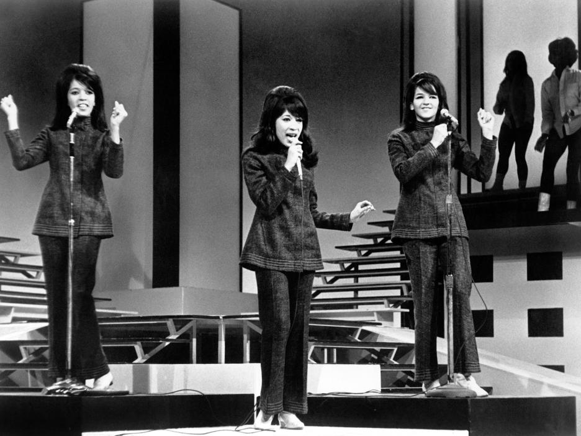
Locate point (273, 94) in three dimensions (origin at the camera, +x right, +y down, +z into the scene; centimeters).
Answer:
(-6, -43, 552)

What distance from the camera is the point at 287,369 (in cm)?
538

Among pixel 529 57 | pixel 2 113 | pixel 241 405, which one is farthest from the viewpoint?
pixel 529 57

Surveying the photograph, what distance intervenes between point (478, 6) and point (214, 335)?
383cm

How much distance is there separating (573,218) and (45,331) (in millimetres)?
3668

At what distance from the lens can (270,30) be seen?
549 inches

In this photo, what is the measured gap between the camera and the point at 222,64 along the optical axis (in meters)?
13.5

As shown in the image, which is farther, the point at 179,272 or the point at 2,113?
the point at 179,272

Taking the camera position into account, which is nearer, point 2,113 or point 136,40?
point 2,113

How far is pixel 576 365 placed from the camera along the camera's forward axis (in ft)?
36.2

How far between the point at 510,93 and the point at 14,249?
3.75 m

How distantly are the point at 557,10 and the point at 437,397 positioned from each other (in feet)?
21.4

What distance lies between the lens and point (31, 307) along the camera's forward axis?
1058cm

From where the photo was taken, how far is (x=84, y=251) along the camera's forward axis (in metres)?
6.09

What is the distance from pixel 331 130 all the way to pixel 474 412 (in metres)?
8.54

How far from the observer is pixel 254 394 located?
6809 mm

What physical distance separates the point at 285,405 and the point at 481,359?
467 cm

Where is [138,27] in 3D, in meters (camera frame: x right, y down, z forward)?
(-1.18, -1.48, 12.35)

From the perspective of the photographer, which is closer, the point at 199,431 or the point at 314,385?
the point at 199,431

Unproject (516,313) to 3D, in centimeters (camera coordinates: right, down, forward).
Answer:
(167, 71, 1176)

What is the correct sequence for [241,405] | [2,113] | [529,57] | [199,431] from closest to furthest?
[199,431]
[241,405]
[2,113]
[529,57]

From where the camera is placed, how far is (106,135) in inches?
249

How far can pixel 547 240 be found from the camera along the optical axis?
11.3 m
